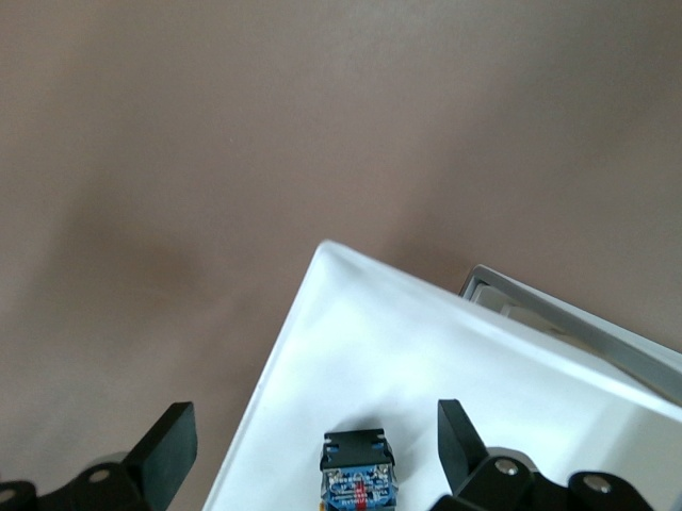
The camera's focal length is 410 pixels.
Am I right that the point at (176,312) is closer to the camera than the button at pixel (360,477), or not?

no

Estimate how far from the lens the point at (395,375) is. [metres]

around 0.215 m

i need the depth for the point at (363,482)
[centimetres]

around 19.7 cm

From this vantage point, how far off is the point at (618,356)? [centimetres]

around 19.0 cm

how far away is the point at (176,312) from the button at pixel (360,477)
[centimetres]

around 29.1 cm

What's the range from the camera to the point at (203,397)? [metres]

around 0.439 m

